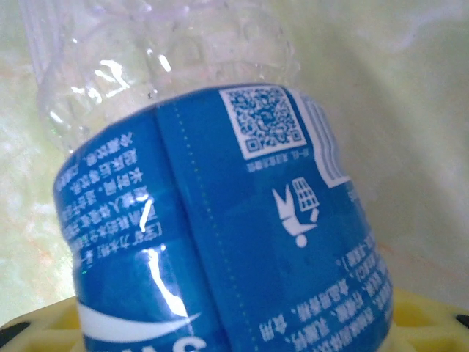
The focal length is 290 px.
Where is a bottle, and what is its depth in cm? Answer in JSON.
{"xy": [217, 231], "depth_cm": 5.1}
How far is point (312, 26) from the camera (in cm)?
10.6
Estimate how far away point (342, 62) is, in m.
0.103
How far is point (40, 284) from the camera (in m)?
0.110
